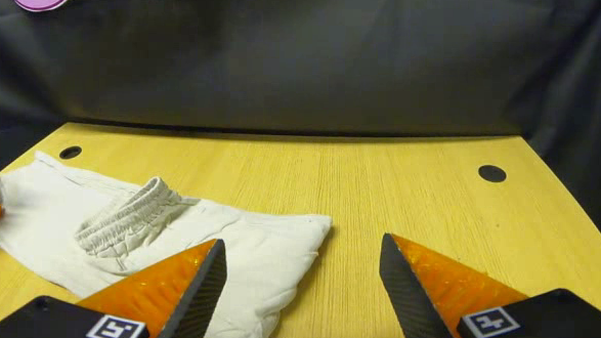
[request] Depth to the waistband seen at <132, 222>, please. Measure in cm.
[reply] Approximately 40.5 cm
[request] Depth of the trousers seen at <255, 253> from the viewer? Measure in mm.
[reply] Approximately 380 mm
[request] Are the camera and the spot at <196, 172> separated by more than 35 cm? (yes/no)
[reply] Yes
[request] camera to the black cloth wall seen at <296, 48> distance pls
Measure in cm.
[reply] Approximately 56.3 cm
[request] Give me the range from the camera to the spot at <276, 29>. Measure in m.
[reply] Approximately 0.541 m
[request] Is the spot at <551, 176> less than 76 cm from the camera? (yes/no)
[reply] Yes
